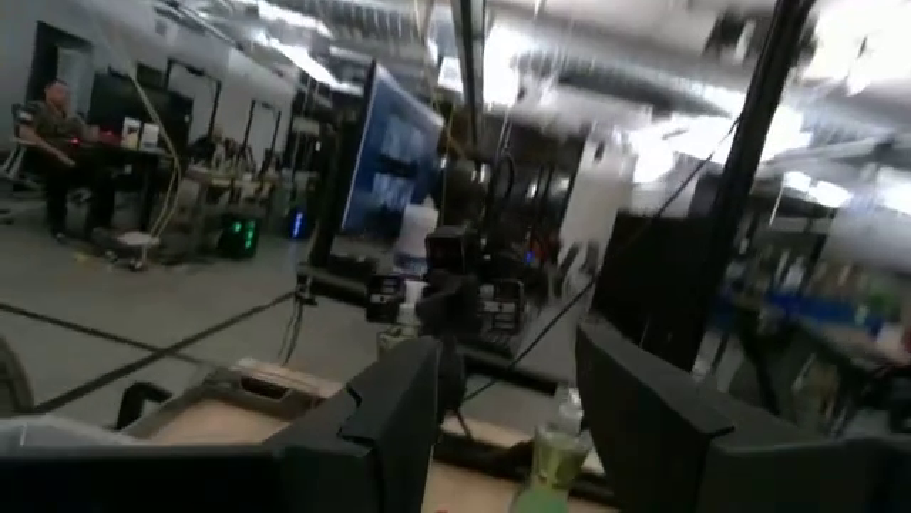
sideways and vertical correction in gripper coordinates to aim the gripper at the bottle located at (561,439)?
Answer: 4.0 in right, then 11.8 in down
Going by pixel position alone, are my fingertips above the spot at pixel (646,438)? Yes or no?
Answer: yes
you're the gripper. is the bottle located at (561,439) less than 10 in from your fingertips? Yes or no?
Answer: no
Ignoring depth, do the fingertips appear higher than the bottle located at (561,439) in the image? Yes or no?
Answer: yes
